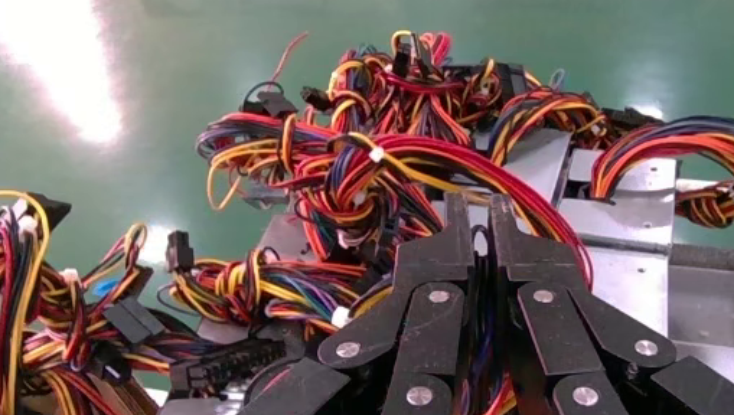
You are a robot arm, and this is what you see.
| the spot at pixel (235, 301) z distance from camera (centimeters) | 31 |
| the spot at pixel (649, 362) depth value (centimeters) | 9 |
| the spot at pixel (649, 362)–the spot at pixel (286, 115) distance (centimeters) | 30 |
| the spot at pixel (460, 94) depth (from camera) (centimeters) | 40 |
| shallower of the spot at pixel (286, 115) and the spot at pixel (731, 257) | spot at pixel (286, 115) |
